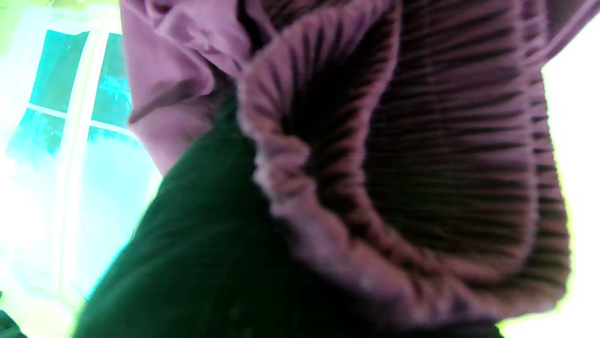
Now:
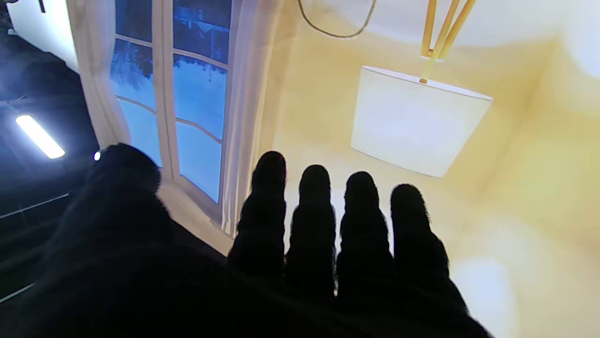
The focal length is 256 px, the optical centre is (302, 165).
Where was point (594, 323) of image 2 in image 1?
out of view
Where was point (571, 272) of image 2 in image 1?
out of view
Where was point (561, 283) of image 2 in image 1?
out of view
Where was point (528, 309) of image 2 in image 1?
out of view
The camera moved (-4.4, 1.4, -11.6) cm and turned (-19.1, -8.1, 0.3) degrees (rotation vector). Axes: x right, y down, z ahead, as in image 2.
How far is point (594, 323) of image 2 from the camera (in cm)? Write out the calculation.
Same point in image 1: out of view, so can't triangulate
Depth ≈ 42.0 cm
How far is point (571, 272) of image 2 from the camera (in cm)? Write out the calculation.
Same point in image 1: out of view, so can't triangulate
Depth ≈ 42.4 cm
